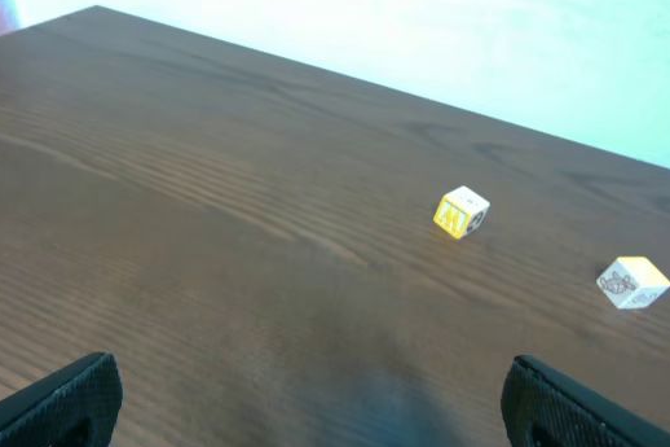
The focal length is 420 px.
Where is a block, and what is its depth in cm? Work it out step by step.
Pixel: (634, 284)
Edges: (614, 262), (651, 303)
Size in the image = √((651 - 614)² + (303 - 262)²) = 55 px
Real size ≈ 4.2 cm
Distance from the camera = focal length × real size / size in the image = 420 × 4.2 / 55 = 32.1 cm
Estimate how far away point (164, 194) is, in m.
0.347
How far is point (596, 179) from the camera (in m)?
0.488
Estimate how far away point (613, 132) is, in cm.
56.1
